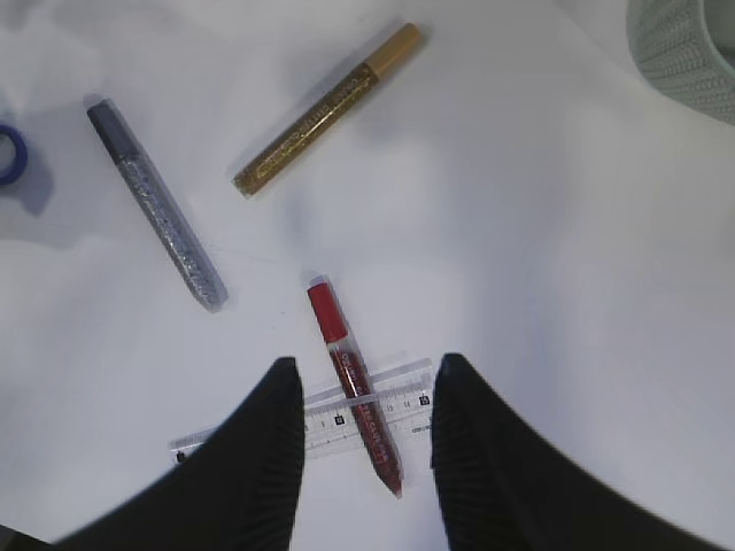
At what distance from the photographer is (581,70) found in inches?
12.18

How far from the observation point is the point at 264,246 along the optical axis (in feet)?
1.072

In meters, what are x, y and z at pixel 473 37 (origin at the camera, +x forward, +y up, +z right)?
(0.311, 0.119, 0.057)

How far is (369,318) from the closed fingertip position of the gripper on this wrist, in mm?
207

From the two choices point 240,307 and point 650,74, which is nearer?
point 650,74

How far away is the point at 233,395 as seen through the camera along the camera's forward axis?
0.336 m

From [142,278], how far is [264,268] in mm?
72

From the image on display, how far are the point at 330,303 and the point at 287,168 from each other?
0.266 ft

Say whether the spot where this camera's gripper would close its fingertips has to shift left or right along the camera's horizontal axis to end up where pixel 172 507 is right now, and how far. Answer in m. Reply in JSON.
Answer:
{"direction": "left", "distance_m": 0.022}

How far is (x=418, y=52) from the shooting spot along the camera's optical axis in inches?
12.31

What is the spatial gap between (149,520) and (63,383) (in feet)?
1.052

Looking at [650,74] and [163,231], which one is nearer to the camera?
[650,74]

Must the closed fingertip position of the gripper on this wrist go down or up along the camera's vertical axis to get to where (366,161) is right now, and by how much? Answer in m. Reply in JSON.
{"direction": "up", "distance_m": 0.078}

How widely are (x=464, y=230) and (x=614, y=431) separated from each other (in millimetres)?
145

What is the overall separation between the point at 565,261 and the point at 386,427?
0.140 meters

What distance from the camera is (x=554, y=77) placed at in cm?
31.0

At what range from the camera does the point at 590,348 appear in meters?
0.324

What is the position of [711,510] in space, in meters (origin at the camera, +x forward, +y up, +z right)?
(0.330, -0.149, 0.199)

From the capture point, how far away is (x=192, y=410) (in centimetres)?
33.8

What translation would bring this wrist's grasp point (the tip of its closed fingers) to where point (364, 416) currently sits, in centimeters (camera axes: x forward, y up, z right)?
(19.9, -6.6, -0.2)

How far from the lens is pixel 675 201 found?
1.029ft

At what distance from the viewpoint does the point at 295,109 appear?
1.045 ft

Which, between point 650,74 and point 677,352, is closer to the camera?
point 650,74

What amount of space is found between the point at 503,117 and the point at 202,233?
0.601 feet

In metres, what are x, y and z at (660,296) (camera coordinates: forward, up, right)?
(0.319, -0.024, 0.163)
